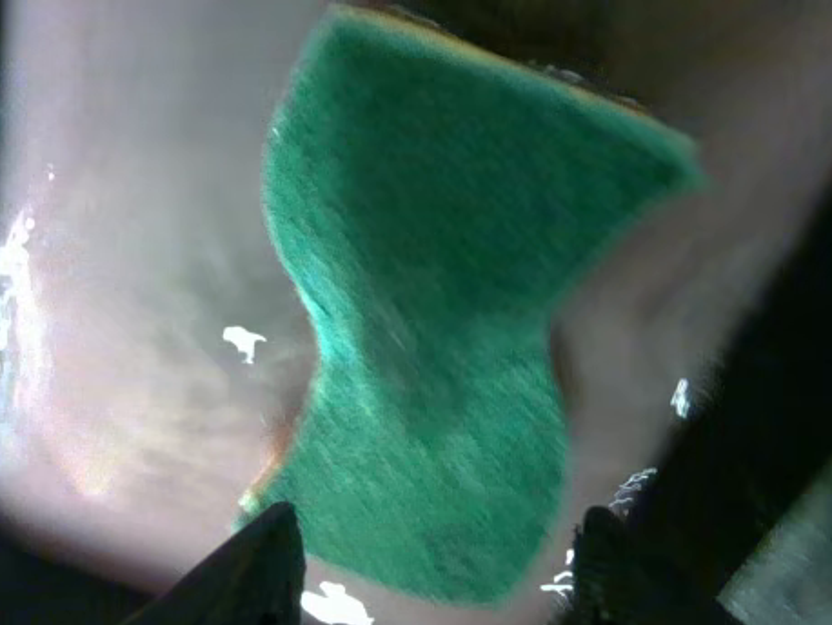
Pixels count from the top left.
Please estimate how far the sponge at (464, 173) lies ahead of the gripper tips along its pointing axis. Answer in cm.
Approx. 2.7 cm.
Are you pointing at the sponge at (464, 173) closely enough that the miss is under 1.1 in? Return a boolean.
False
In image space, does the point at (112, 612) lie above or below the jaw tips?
Below.
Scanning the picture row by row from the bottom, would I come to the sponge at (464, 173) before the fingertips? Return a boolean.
False.
